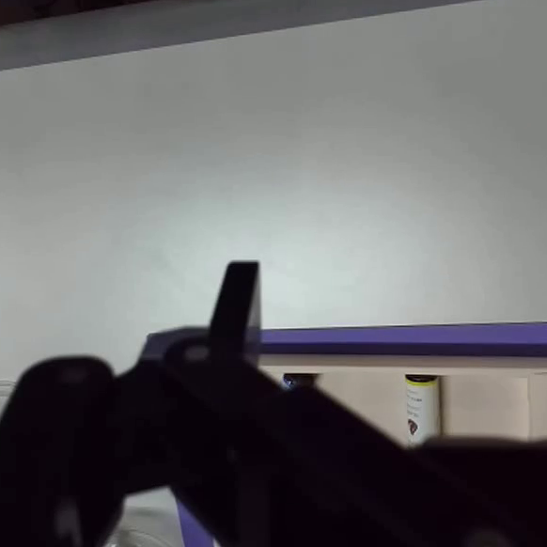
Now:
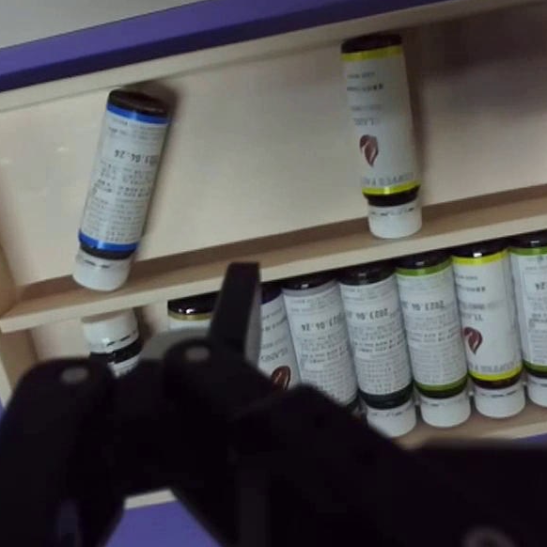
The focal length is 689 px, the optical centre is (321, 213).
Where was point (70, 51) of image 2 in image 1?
[269, 338]
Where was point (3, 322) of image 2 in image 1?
hidden
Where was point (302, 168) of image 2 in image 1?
[378, 420]
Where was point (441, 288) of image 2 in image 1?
hidden
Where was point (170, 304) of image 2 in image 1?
hidden
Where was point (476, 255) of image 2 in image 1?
hidden
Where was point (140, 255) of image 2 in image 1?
hidden
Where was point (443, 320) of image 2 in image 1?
hidden
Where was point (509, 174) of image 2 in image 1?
hidden
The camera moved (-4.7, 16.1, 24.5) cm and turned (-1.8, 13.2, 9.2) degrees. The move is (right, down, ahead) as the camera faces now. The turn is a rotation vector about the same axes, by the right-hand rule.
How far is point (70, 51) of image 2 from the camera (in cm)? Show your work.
In image 1: (269, 338)
Lens distortion: small
With the camera's turn undone = (269, 338) rotated by (1.8, -13.2, -9.2) degrees = (125, 341)
Disparity in y = 341 - 51 = 290 px
Pixels from centre = 341 - 213 = 128 px
Depth = (focal length * move down - pixels from centre * move ahead) / disparity = (689 * 16.1 - 128 * 24.5) / 290 = (11092.9 - 3136) / 290 = 7956.9 / 290 = 27.4 cm
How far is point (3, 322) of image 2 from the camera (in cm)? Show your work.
In image 1: hidden, so can't triangulate
Depth by eye: about 27.4 cm
